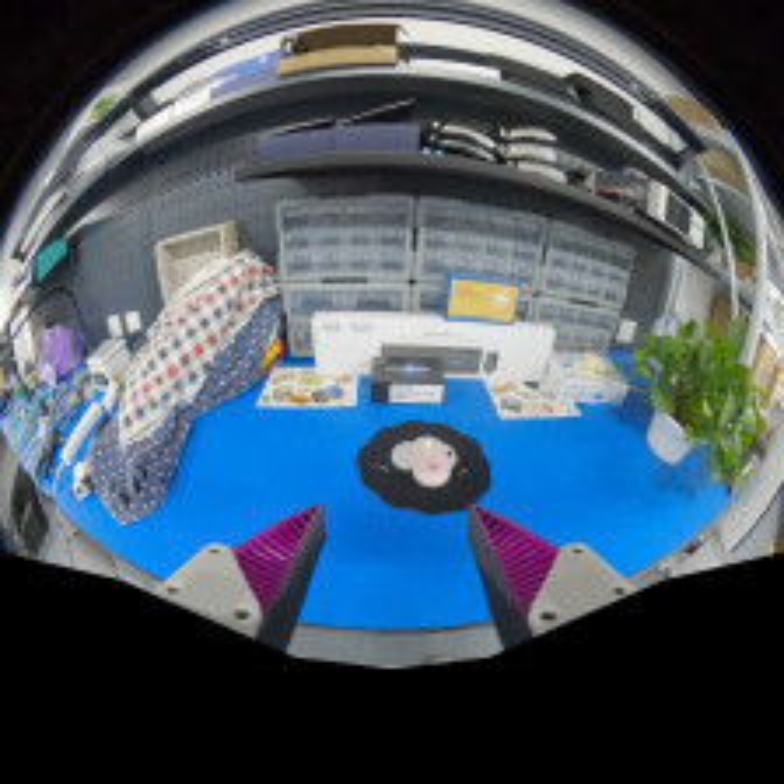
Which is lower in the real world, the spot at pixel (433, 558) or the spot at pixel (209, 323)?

The spot at pixel (433, 558).

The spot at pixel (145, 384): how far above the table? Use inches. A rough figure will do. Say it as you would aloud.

Four inches.

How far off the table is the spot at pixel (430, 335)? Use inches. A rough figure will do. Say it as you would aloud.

Four inches.

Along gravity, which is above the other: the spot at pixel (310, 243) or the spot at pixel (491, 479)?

The spot at pixel (310, 243).

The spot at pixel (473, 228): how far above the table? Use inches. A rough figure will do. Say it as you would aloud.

Thirteen inches.

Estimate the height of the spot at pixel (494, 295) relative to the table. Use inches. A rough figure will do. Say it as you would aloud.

Eight inches.

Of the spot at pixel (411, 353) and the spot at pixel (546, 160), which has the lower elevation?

The spot at pixel (411, 353).

